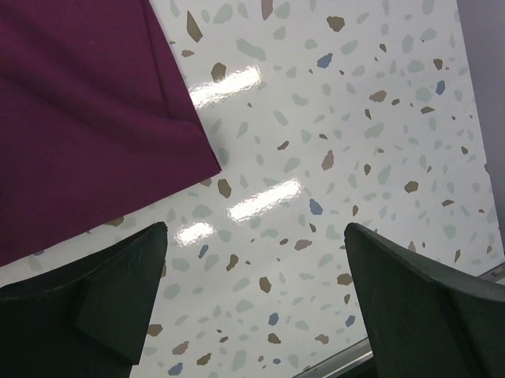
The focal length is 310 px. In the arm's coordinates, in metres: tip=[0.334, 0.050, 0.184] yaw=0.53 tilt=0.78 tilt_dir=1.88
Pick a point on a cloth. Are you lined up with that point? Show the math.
Cloth: at (102, 135)
Where the gripper would land if it went straight down: (223, 191)
Offset right in the image ≈ -0.109 m
Offset up in the image ≈ 0.055 m
Image right, in the arm's axes = (cos(yaw), sin(yaw)) = (cos(0.53), sin(0.53)) = (0.863, 0.506)
Image up, in the arm's axes = (-sin(yaw), cos(yaw)) = (-0.506, 0.863)
Move = offset right × image right + offset up × image up = -0.109 × (0.863, 0.506) + 0.055 × (-0.506, 0.863) = (-0.122, -0.008) m
New position = tip + move = (0.334, 0.050) + (-0.122, -0.008) = (0.212, 0.042) m
Distance to move = √((-0.122)² + (-0.008)²) = 0.122 m
Lined up (within 0.02 m)? 0.122 ≥ 0.02, so no
